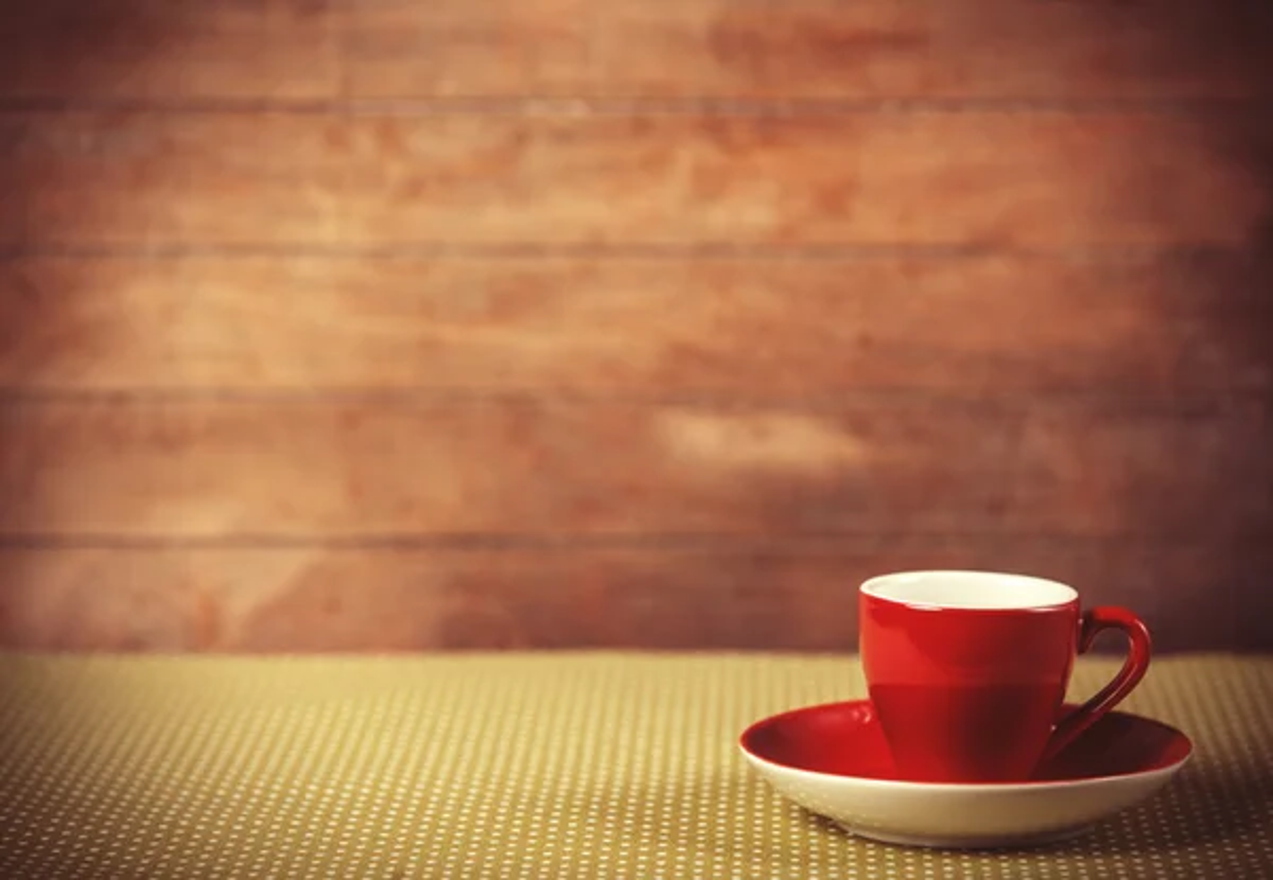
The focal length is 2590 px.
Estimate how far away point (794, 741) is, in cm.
84.5
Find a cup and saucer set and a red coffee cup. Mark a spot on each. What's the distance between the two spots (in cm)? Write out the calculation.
Cup and saucer set: pixel (972, 719), depth ≈ 78.8 cm
Red coffee cup: pixel (983, 671), depth ≈ 78.0 cm
Gap across the image ≈ 1.6 cm
Depth gap = 78.8 - 78.0 = 0.8 cm
Distance = sqrt(gap across the image^2 + depth gap^2) = sqrt(1.6^2 + 0.8^2) = 1.8 cm
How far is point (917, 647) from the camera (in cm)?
78.5
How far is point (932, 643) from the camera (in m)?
0.782
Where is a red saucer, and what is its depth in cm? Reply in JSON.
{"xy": [873, 760], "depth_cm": 84.5}
